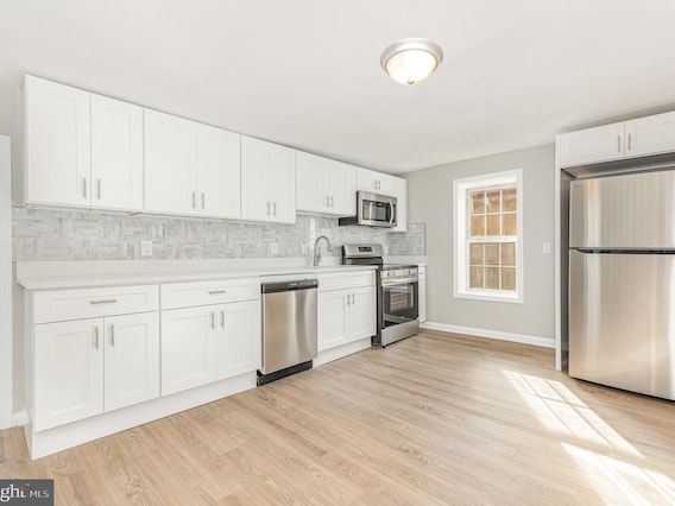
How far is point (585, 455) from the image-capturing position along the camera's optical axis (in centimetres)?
186

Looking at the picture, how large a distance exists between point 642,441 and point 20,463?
139 inches

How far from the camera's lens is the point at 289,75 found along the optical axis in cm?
230

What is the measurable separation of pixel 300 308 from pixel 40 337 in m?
1.76

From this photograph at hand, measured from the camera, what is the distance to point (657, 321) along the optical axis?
2475mm

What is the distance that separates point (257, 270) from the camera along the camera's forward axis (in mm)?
3143

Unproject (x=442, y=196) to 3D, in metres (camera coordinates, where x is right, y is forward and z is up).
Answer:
(1.48, 4.76, 0.79)

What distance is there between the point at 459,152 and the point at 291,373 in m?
3.15

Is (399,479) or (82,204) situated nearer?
(399,479)

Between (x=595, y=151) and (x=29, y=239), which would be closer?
(x=29, y=239)

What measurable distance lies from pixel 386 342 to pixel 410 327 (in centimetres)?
54

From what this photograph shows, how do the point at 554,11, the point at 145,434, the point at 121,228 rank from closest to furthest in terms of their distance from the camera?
the point at 554,11 → the point at 145,434 → the point at 121,228

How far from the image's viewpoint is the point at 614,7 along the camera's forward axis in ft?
5.27

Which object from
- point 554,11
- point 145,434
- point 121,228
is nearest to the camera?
point 554,11

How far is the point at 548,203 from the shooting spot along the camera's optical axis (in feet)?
12.6

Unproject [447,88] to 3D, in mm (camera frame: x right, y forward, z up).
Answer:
(787, 2431, 1172)

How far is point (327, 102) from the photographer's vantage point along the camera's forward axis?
8.89 feet

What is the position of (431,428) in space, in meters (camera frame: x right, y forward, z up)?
(0.61, 2.20, -1.12)

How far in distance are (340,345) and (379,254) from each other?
1605 mm

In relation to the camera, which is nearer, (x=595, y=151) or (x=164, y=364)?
(x=164, y=364)

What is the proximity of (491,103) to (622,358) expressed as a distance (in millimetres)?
2255

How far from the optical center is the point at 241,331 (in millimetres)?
2841

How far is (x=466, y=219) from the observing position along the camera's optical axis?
15.5ft
